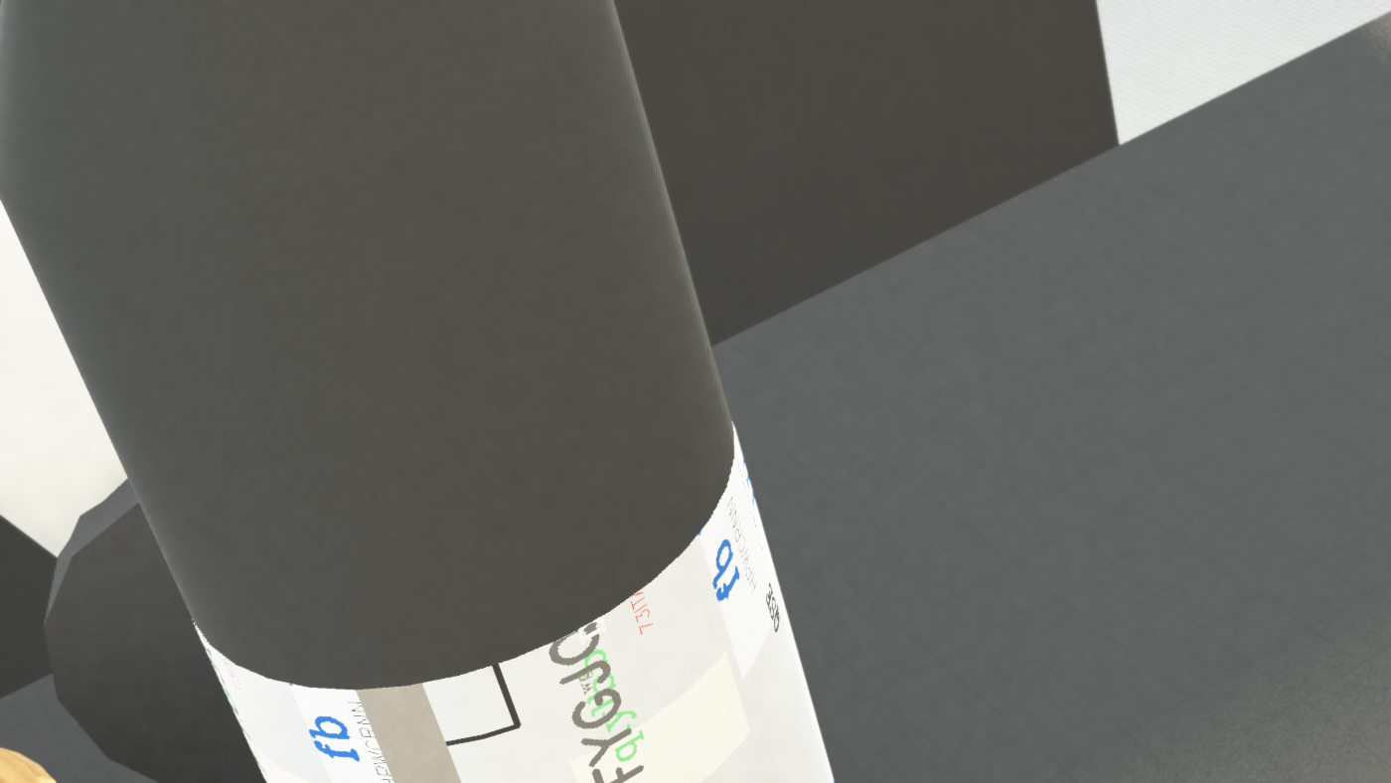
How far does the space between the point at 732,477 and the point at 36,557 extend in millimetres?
706

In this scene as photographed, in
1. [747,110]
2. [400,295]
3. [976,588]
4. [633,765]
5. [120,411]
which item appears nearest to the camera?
[400,295]

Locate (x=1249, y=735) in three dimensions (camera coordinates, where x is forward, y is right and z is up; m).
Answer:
(0.491, 0.119, -0.074)

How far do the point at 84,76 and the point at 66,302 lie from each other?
3.4cm

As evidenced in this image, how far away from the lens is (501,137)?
11.25 inches

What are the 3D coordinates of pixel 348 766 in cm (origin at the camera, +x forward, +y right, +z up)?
(33.0, -5.0, -5.4)

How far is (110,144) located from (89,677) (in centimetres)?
16.1

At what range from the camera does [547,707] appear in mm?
322

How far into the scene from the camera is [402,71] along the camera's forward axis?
27.9 centimetres

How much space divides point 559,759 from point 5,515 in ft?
0.476

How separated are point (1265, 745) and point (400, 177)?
280mm

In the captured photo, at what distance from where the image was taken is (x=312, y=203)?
0.278 metres

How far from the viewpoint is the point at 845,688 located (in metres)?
0.536

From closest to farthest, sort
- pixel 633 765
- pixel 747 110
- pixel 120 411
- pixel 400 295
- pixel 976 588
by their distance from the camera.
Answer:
pixel 400 295 < pixel 120 411 < pixel 633 765 < pixel 976 588 < pixel 747 110

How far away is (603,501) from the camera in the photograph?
0.314 meters

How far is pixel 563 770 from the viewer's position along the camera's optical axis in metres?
0.328

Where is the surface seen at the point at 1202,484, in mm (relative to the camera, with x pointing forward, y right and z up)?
(567, 126, -23)

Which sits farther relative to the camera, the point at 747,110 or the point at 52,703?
the point at 747,110

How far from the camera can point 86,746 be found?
58.8 centimetres

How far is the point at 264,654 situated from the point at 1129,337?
359 millimetres

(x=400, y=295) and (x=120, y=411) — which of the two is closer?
(x=400, y=295)

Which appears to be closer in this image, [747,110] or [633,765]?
[633,765]

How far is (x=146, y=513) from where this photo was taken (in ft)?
1.079
